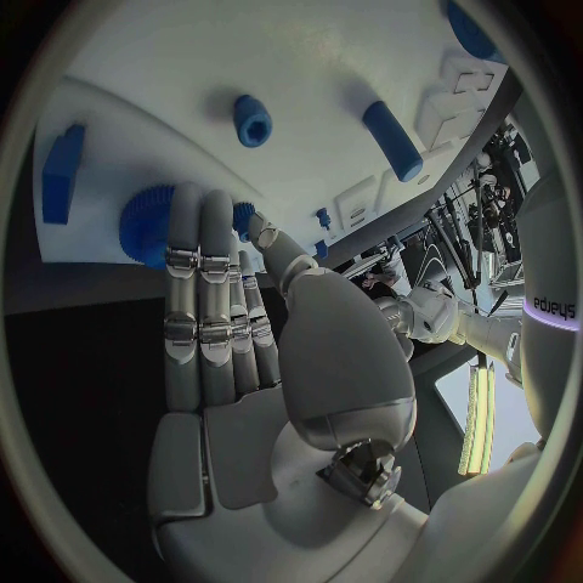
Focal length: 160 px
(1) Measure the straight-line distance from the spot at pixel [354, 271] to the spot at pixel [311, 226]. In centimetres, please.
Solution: 147.4
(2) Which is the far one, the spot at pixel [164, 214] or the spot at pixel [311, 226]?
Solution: spot at pixel [311, 226]
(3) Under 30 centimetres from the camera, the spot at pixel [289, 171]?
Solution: Yes
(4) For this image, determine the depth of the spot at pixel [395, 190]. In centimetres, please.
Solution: 18.7
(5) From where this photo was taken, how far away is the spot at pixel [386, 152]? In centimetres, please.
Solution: 6.6
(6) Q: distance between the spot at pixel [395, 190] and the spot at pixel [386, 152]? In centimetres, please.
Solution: 16.8
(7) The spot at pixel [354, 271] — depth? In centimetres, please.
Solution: 154.5
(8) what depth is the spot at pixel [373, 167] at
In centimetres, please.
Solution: 13.5
